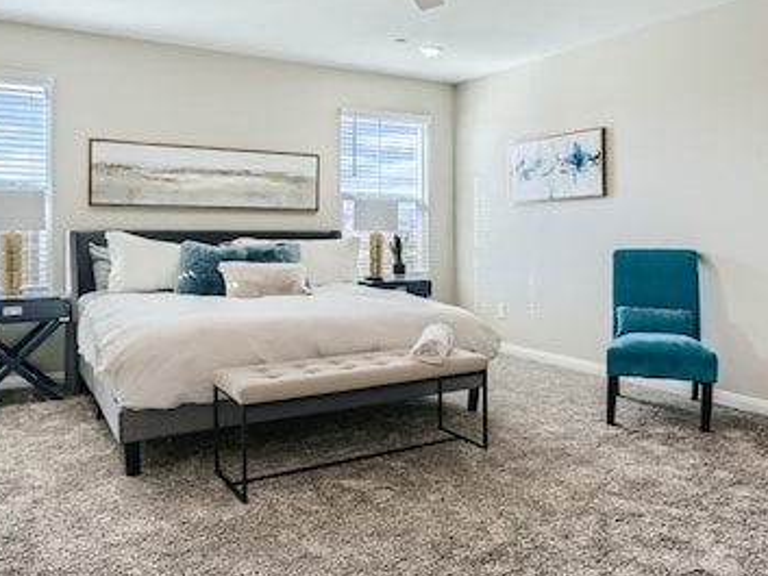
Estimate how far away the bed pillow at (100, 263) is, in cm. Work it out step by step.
Edges: (96, 243), (103, 290)
Physical size ≈ 33.9 cm
Apparent size = √((103 - 96)² + (290 - 243)²) = 48 px
Focal length ≈ 680 px
Distance from the camera = focal length × physical size / apparent size = 680 × 33.9 / 48 = 480.2 cm
